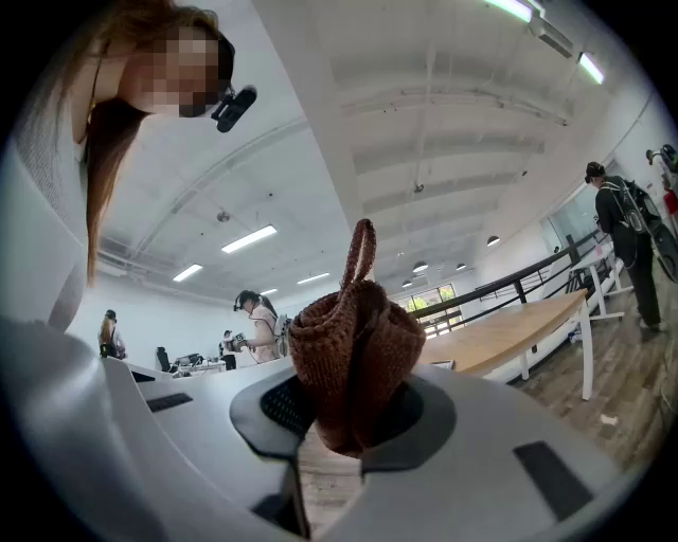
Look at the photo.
The camera's distance to pixel (222, 183) comes out to 2.39 m.
Measured from the camera, pixel (307, 227) is 4.50 m away.
The distance from the camera to pixel (394, 223) is 5.20 m.
Of pixel (306, 198) and pixel (296, 218), the more remote from the camera is pixel (296, 218).
